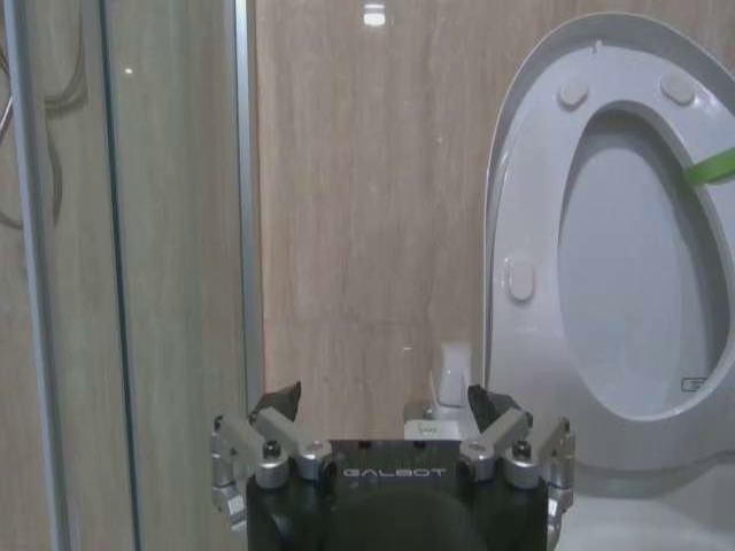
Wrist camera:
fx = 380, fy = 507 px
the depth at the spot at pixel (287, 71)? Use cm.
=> 76.3 cm
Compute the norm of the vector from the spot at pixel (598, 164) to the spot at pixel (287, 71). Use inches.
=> 23.2 in
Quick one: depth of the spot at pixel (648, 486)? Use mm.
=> 413 mm
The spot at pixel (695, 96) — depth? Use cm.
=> 47.4 cm
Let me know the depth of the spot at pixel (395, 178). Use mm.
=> 756 mm
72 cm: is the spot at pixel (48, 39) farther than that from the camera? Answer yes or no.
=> no
